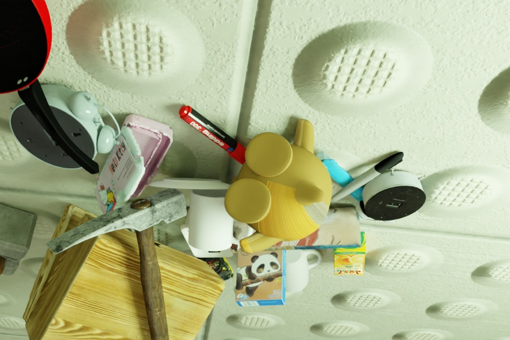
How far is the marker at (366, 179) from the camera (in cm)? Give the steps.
Edges: (331, 199), (403, 154)
Actual span across the view: about 13.1 cm
Span in pixels = sqrt((403 - 331)^2 + (199 - 154)^2) = 85 px
Focal length: about 550 px
Distance = focal length * actual span / span in pixels = 550 * 13.1 / 85 = 84.8 cm
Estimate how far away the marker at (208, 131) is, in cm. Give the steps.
Edges: (179, 109), (245, 157)
Actual span across the view: about 11.8 cm
Span in pixels = sqrt((245 - 179)^2 + (157 - 109)^2) = 82 px
Distance = focal length * actual span / span in pixels = 550 * 11.8 / 82 = 79.1 cm
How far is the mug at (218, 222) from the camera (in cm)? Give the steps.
Edges: (188, 228), (252, 228)
Actual span across the view: about 10.5 cm
Span in pixels = 252 - 188 = 64 px
Distance = focal length * actual span / span in pixels = 550 * 10.5 / 64 = 90.2 cm
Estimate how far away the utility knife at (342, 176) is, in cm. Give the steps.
Edges: (317, 154), (362, 196)
Actual span across the view: about 9.8 cm
Span in pixels = sqrt((362 - 317)^2 + (196 - 154)^2) = 62 px
Distance = focal length * actual span / span in pixels = 550 * 9.8 / 62 = 86.9 cm
